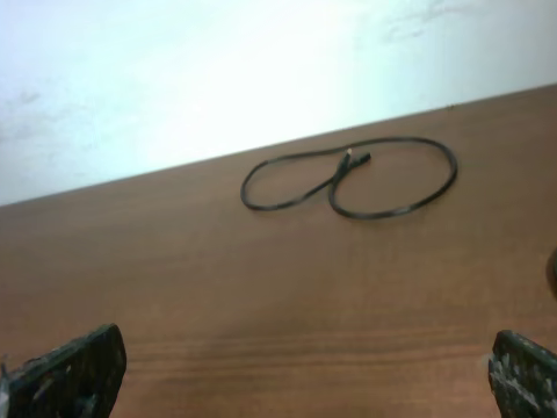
Prompt: I'm trying to figure out if point x=210, y=370 or point x=46, y=400 is closer to the camera. Which?
Response: point x=46, y=400

Prompt: From the camera's point of view, how much farther is point x=197, y=211 than point x=482, y=293? I need it in millimeters. Roughly is fine. Digits only.
Response: 252

Prompt: Depth check: is point x=460, y=311 in front of point x=377, y=44 from the camera's point of view? Yes or no?
Response: Yes

Prompt: Based on this photo, what's the distance between point x=460, y=311 and point x=210, y=370? I need it in millimeters. Roughly is fine. Digits only.
Response: 194

Prompt: Point x=279, y=60 — depth? I need it in millimeters. Roughly is fine. Digits only.
Response: 560

Prompt: Point x=377, y=44 to point x=46, y=400, how far? I need it in millimeters. Roughly is fine. Digits only.
Response: 558

